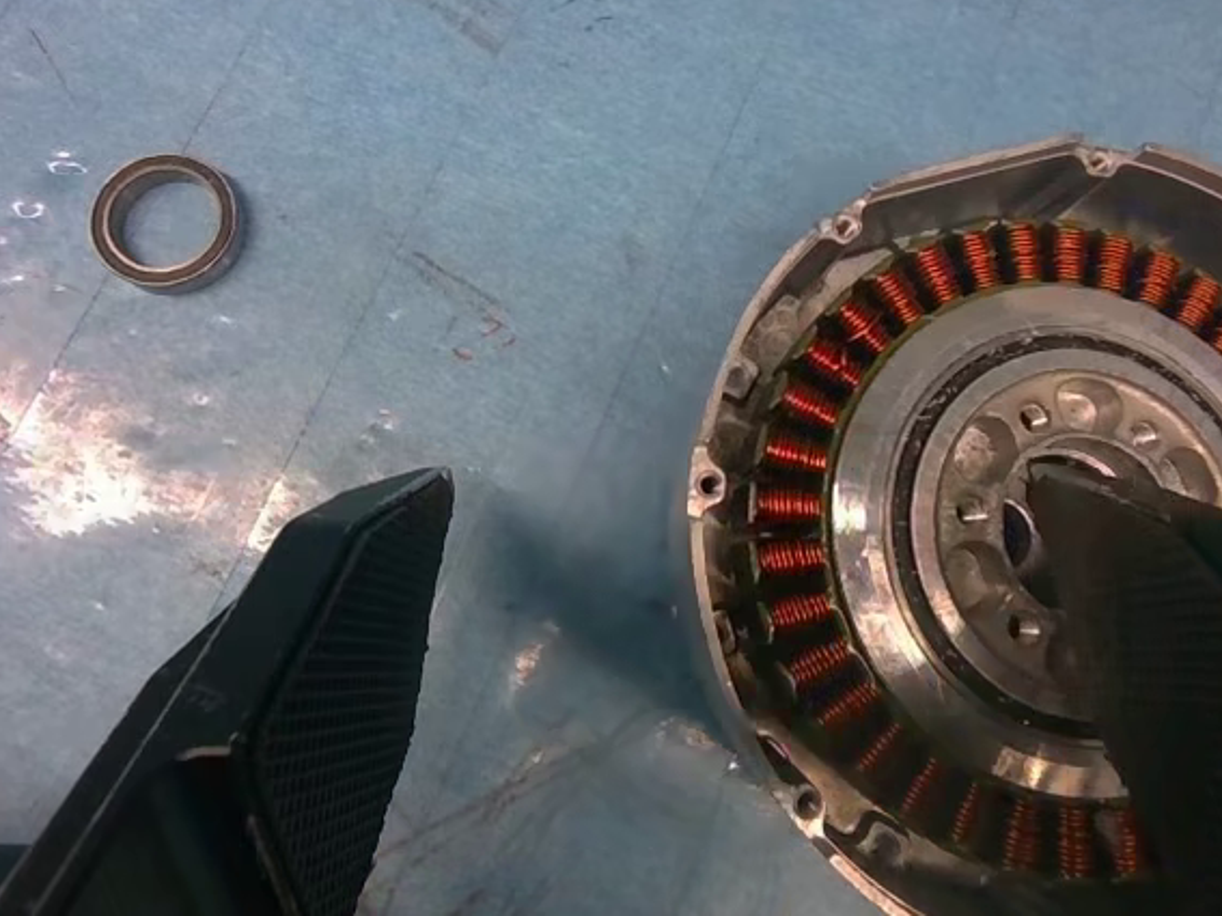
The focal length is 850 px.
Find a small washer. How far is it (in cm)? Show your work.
Location: (139, 177)
Edges: (91, 224), (238, 224)
Apparent size = 238 − 91 = 147 px
Actual size ≈ 2.1 cm
Depth = focal length × actual size ÷ apparent size = 850 × 2.1 ÷ 147 = 12.1 cm
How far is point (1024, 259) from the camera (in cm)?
11.2
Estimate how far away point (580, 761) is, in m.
0.121
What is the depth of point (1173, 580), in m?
0.074
